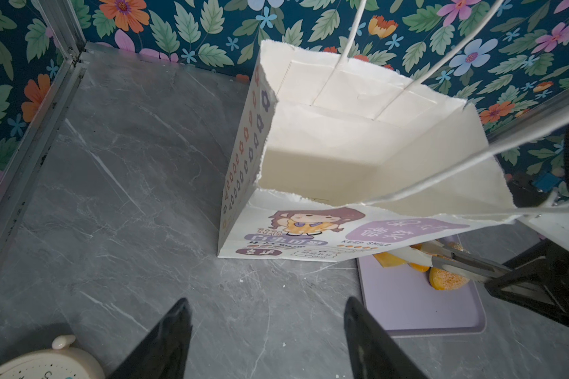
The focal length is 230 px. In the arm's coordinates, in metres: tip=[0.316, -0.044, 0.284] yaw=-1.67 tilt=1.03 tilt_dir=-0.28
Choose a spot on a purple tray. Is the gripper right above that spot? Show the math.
Purple tray: pixel (415, 310)
Spot straight below the gripper: (211, 322)
Gap right in the image: about 0.359 m
Gap up in the image: about 0.014 m
Image right, in the arm's axes = (cos(yaw), sin(yaw)) = (cos(-1.67), sin(-1.67)) = (-0.099, -0.995)
Image up, in the arm's axes = (-sin(yaw), cos(yaw)) = (0.995, -0.099)
Move = gap right * image right + gap up * image up = 0.359 * (-0.099, -0.995) + 0.014 * (0.995, -0.099) = (-0.022, -0.359) m
New position = tip + move = (0.316, -0.044) + (-0.022, -0.359) = (0.294, -0.403) m
Distance to move = sqrt((-0.022)^2 + (-0.359)^2) = 0.360 m
Lined up (within 0.02 m)? 0.360 >= 0.02, so no
